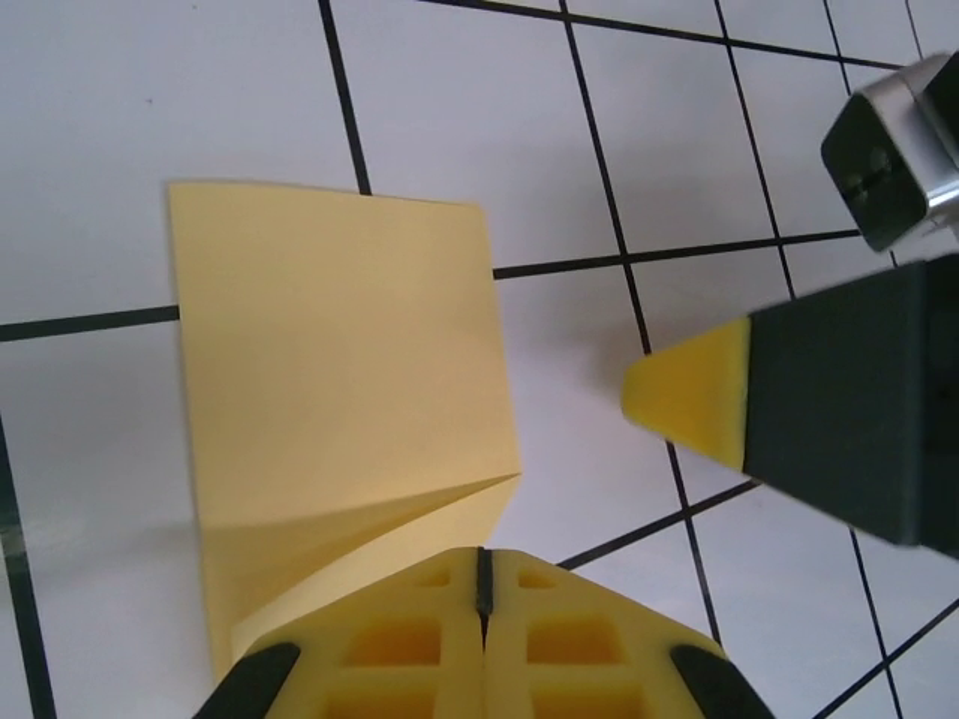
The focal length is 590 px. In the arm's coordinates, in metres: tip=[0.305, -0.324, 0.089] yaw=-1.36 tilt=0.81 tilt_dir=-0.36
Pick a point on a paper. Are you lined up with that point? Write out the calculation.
Paper: pixel (339, 346)
Spot straight below the gripper: (337, 537)
Error right in the image ≈ -0.002 m
Error up in the image ≈ 0.053 m
Image right, in the arm's axes = (cos(yaw), sin(yaw)) = (cos(-1.36), sin(-1.36)) = (0.209, -0.978)
Image up, in the arm's axes = (-sin(yaw), cos(yaw)) = (0.978, 0.209)
Move = error right × image right + error up × image up = -0.002 × (0.209, -0.978) + 0.053 × (0.978, 0.209) = (0.051, 0.013) m
New position = tip + move = (0.305, -0.324) + (0.051, 0.013) = (0.356, -0.311) m
Distance to move = √(0.051² + 0.013²) = 0.053 m
Lined up (within 0.02 m)? 0.053 ≥ 0.02, so no
